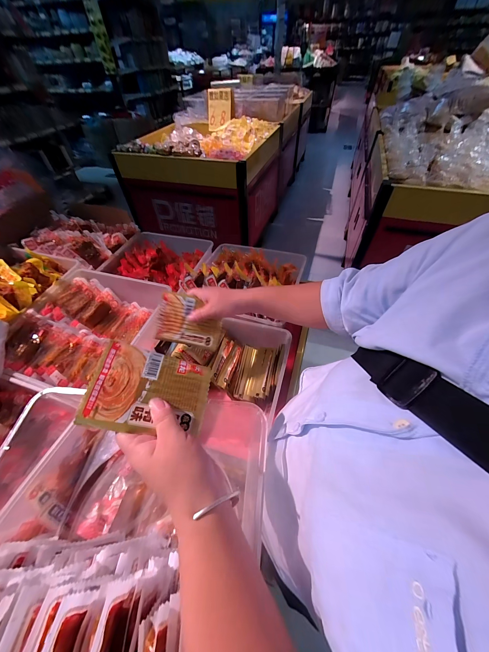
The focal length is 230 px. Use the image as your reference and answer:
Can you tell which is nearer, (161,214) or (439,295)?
(439,295)

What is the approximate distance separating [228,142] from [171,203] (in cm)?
75.8

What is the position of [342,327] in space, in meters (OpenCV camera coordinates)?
(0.155, 0.002, 0.367)

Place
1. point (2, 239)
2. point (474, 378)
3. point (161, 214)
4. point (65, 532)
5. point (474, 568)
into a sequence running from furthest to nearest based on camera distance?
1. point (161, 214)
2. point (2, 239)
3. point (65, 532)
4. point (474, 378)
5. point (474, 568)

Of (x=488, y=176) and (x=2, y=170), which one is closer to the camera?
(x=2, y=170)

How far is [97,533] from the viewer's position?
332 mm

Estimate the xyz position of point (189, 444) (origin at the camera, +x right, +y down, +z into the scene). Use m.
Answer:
(-0.047, 0.100, 0.196)

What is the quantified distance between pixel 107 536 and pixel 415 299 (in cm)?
46.5

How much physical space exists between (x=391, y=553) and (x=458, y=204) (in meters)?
1.665

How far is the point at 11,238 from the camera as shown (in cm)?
70.2

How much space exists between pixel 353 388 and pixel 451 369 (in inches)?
2.94

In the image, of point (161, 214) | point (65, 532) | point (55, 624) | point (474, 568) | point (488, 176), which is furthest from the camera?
point (161, 214)

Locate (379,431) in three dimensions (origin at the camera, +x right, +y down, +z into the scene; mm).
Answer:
(101, 79, 173)

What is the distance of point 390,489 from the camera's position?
0.495 ft

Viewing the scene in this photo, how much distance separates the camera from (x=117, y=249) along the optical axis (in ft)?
2.532

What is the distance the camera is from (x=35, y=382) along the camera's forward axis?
1.351 feet

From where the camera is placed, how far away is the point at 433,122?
1.591 meters

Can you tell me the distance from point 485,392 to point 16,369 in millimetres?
680

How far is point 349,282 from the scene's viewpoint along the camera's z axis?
13.41 inches

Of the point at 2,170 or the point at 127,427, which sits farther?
the point at 2,170

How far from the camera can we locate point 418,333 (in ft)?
0.566

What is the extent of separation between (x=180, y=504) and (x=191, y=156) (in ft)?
6.076

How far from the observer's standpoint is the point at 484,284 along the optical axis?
0.502 feet
